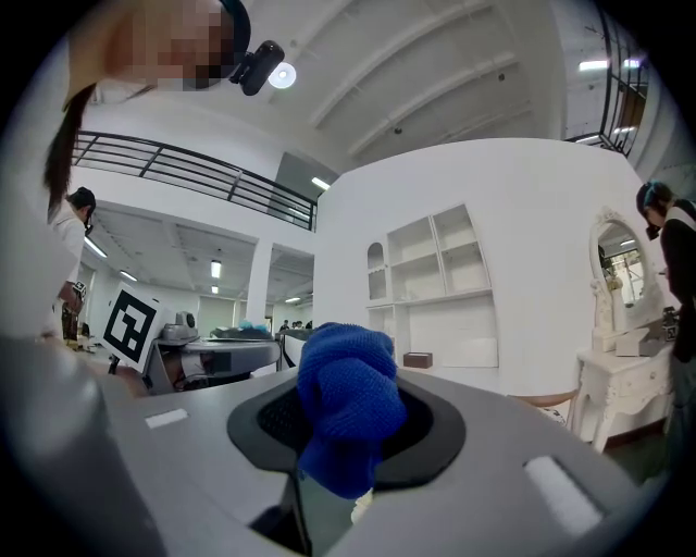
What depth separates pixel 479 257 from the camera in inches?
41.16

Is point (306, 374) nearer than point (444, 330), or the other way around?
point (306, 374)

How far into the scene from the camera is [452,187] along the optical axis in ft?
4.021

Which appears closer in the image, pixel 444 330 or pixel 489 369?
pixel 489 369

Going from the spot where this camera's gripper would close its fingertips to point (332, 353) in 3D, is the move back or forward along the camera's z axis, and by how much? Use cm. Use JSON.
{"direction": "back", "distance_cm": 3.5}

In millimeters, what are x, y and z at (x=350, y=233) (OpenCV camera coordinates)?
(24, -646, 2123)

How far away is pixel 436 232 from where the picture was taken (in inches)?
43.63

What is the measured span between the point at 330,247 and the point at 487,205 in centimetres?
198.9

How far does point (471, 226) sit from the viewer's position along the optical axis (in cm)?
110.7

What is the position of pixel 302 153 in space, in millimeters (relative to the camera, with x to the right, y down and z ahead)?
(-1091, -3038, 3231)

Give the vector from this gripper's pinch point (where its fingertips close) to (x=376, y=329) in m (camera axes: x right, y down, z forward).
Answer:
(0.263, 0.380, 1.350)

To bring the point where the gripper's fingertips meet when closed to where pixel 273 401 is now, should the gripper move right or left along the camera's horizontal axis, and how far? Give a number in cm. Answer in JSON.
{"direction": "left", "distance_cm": 2.6}

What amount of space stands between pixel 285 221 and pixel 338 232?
95.8cm

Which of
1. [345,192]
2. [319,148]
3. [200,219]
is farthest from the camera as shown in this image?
[319,148]

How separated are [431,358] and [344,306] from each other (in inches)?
44.92

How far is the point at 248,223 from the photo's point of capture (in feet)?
6.895

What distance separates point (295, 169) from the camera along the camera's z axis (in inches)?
141.23

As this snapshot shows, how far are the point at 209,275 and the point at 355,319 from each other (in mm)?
4472

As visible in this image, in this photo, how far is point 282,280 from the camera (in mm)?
4424

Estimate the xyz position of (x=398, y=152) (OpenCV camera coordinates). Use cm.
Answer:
(135.6, -352.8, 369.5)

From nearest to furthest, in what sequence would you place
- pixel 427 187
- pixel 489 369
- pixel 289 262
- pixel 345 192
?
pixel 489 369 → pixel 427 187 → pixel 345 192 → pixel 289 262

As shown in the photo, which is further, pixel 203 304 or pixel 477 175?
pixel 203 304

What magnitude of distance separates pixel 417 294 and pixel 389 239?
0.538 metres

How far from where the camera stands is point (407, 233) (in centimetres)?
139.1

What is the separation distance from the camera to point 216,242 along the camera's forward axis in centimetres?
241.1

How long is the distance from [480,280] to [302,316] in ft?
19.205

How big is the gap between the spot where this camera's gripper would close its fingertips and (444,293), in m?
1.101
